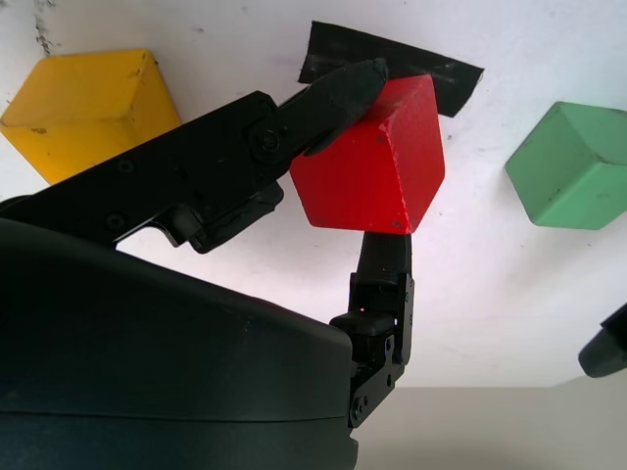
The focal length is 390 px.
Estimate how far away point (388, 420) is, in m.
0.792
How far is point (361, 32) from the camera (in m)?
0.163
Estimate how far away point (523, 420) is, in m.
0.846
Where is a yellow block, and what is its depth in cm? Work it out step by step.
Location: (83, 109)
Edge pixels: (8, 140), (159, 70)
Size in the image = sqrt((159 - 8)^2 + (140 - 70)^2) = 166 px
Physical size: about 6.2 cm
Depth = focal length * physical size / size in the image = 390 * 6.2 / 166 = 14.6 cm
